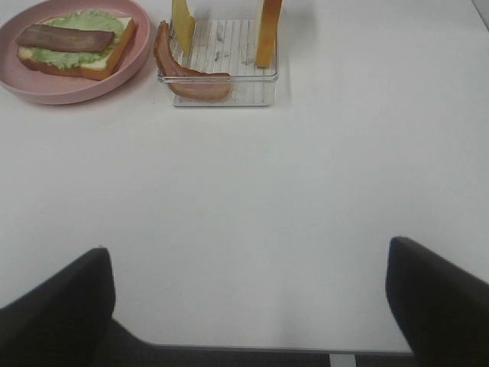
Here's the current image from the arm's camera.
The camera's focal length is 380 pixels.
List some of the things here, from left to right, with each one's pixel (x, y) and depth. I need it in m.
- pink plate: [37, 87]; 0.463 m
- bacon strip: [43, 36]; 0.486 m
- green lettuce leaf: [87, 20]; 0.510 m
- bread slice: [100, 69]; 0.454 m
- yellow cheese slice: [183, 22]; 0.492 m
- bacon strip: [221, 88]; 0.416 m
- bread slice: [268, 11]; 0.416 m

